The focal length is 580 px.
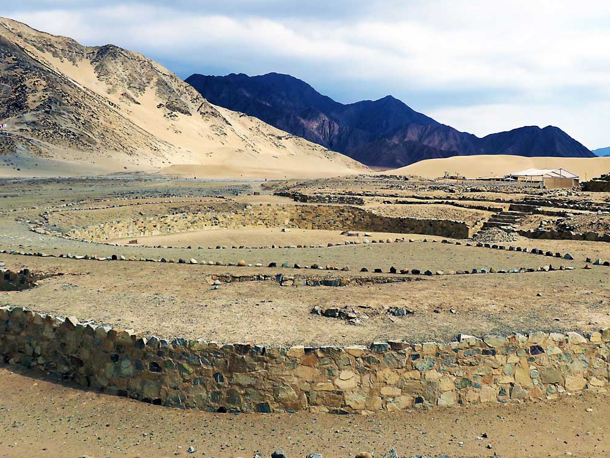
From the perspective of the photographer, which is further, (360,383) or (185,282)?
(185,282)

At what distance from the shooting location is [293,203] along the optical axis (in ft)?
103

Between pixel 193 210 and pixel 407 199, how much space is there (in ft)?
41.8

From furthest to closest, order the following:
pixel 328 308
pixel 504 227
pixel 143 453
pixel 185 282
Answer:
pixel 504 227 > pixel 185 282 > pixel 328 308 > pixel 143 453

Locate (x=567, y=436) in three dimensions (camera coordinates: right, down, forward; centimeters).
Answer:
(302, 239, 668)

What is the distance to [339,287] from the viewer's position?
1086 centimetres

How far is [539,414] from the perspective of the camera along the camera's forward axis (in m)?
7.16

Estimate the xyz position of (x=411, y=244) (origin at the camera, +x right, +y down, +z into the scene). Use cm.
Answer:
(320, 46, 1744)

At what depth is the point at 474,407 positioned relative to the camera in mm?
7263

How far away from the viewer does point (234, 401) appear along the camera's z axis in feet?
23.4

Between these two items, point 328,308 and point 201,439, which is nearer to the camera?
point 201,439

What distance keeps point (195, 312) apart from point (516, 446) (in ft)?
15.6

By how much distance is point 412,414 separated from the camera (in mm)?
7065

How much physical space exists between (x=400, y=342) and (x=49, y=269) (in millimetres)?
8199

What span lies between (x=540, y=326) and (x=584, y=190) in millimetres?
36402

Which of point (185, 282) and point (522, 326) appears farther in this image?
point (185, 282)

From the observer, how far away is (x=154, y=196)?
35.2m

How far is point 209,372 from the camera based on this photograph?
7.20 metres

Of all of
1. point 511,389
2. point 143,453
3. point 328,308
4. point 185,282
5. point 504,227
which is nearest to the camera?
point 143,453

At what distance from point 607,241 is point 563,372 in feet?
37.8

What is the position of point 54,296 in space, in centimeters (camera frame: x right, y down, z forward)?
(-427, 114, 979)

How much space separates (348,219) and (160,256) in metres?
15.5

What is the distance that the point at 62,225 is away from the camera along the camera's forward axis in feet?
73.2
